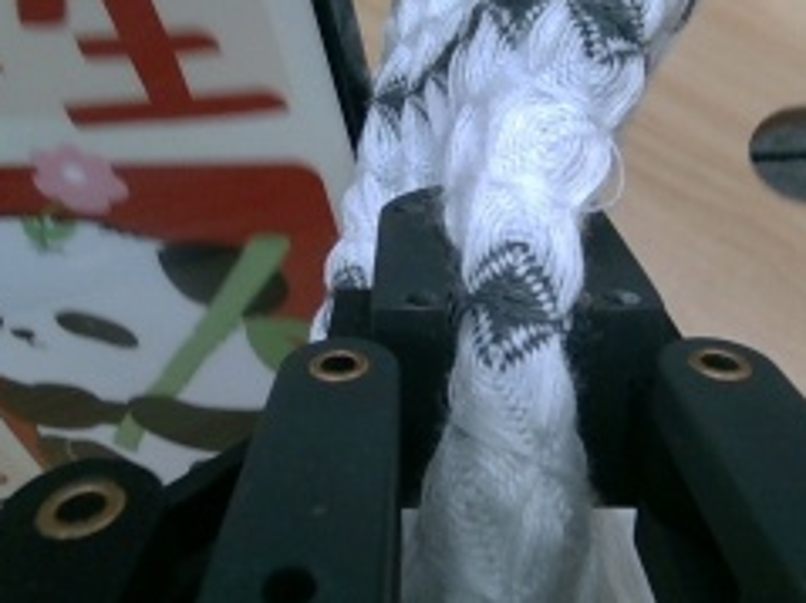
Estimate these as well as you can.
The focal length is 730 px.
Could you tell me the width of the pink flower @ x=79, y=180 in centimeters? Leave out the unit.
1.9
